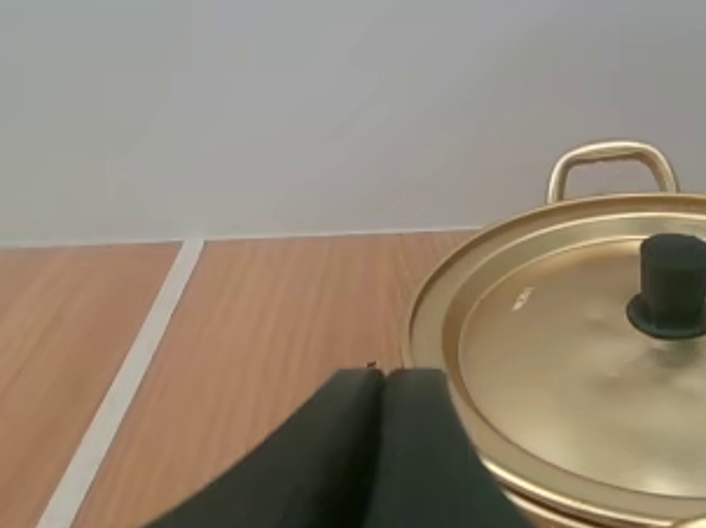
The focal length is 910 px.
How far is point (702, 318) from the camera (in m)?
0.274
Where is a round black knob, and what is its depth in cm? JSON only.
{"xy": [669, 309], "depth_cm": 27.2}
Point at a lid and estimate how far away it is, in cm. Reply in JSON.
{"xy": [669, 356], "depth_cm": 26.1}
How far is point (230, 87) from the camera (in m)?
0.453
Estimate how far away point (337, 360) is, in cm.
39.1
